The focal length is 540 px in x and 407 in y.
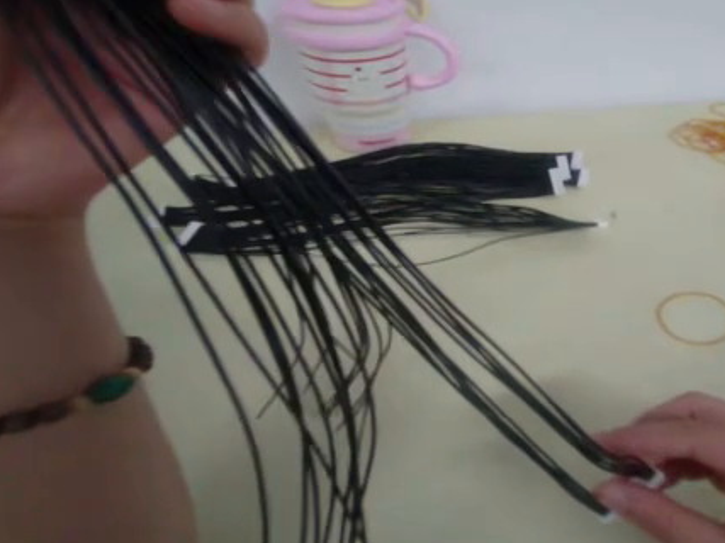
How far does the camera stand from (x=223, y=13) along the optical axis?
124 millimetres

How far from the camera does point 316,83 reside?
46.2cm

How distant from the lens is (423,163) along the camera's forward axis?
478 millimetres

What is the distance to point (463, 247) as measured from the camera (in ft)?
1.261

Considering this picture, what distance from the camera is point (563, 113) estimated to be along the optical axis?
53.8cm

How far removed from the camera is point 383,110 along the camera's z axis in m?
0.468

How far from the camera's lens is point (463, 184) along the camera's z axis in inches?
17.64

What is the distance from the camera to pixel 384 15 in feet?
1.326
